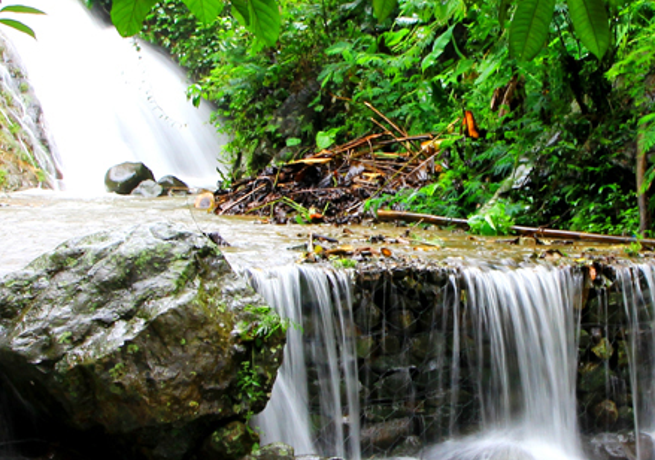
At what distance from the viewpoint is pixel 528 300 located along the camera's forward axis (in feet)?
19.9

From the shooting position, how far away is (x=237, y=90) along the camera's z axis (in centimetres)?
1271

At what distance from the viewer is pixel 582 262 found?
6430 millimetres

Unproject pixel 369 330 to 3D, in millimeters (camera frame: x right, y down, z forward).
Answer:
(286, 679, 5846)

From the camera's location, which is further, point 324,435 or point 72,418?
point 324,435

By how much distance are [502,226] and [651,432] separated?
2.39m

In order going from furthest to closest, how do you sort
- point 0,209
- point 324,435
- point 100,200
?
point 100,200, point 0,209, point 324,435

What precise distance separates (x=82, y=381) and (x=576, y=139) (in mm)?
5594

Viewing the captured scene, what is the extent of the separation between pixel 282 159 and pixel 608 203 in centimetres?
506

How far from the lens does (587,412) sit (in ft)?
20.5

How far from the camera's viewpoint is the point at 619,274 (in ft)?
20.7

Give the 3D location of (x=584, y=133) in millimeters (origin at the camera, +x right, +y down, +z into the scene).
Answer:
(2461, -915, 8318)

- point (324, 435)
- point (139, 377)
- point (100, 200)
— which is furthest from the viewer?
point (100, 200)

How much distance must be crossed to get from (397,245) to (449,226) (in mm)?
1584

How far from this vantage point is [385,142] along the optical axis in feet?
35.2

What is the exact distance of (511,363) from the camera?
6.01m

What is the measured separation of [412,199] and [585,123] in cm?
203

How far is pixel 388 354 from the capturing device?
19.3 feet

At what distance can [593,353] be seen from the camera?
6.25m

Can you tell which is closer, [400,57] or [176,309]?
[176,309]

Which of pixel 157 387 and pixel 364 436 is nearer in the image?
pixel 157 387

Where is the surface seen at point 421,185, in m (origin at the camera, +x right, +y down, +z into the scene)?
(1.05, -0.48, 9.69)

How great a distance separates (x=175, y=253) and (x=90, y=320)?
59 centimetres
